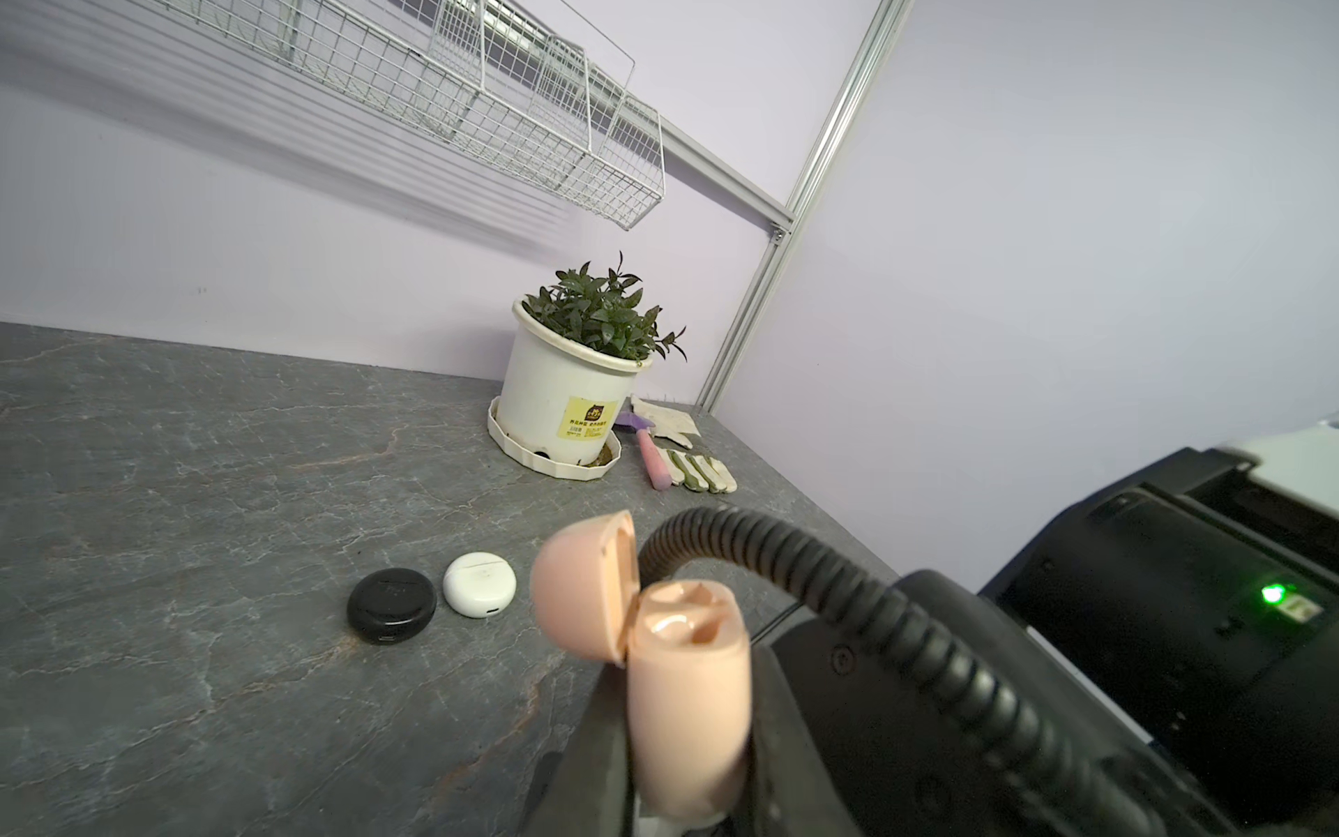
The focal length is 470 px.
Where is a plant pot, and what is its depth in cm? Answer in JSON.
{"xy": [565, 385], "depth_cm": 49.7}
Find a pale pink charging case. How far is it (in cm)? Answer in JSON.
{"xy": [671, 632], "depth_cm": 7.5}
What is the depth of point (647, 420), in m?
0.72
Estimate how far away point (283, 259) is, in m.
0.51
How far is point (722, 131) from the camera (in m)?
0.75
